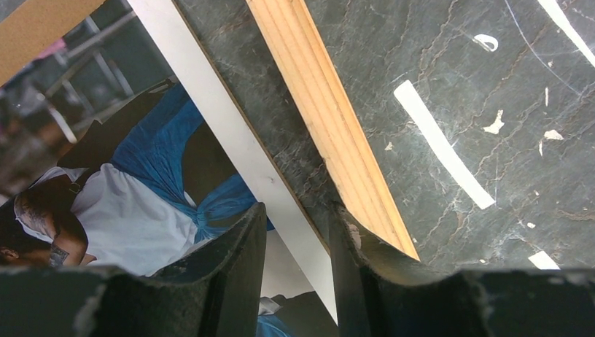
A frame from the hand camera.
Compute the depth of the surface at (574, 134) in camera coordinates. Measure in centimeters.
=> Roughly 13.3 centimeters from the viewpoint.
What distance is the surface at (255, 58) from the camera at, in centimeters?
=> I'd estimate 14.0 centimeters.
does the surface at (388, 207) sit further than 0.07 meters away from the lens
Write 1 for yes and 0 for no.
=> 1
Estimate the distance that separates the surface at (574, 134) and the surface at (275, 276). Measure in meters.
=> approx 0.152 meters
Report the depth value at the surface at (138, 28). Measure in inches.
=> Its depth is about 5.4 inches.
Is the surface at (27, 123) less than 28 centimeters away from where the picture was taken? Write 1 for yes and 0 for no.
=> 1
